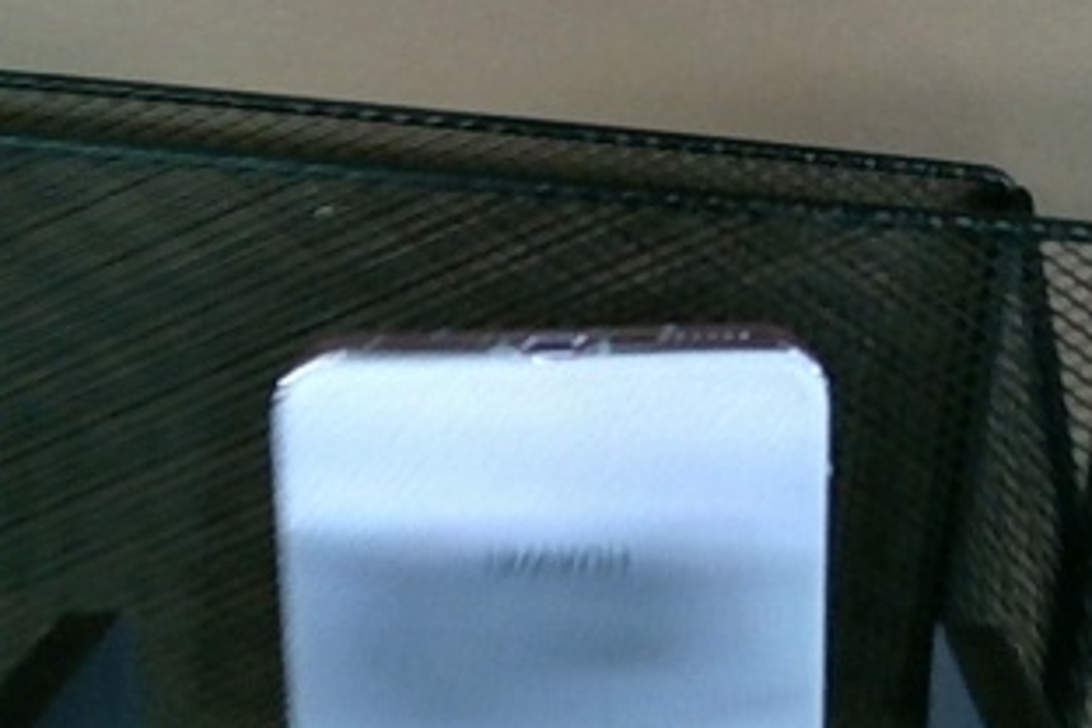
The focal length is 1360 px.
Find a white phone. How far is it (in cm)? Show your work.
Position in the image: (551, 540)
Endpoints: (286, 646), (825, 619)
Span in pixels = sqrt((825 - 286)^2 + (646 - 619)^2) = 540 px
Real span: about 7.3 cm
Depth = focal length * real span / span in pixels = 1360 * 7.3 / 540 = 18.4 cm
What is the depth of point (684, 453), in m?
0.181
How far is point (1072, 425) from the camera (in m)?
0.224
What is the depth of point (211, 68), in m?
0.253
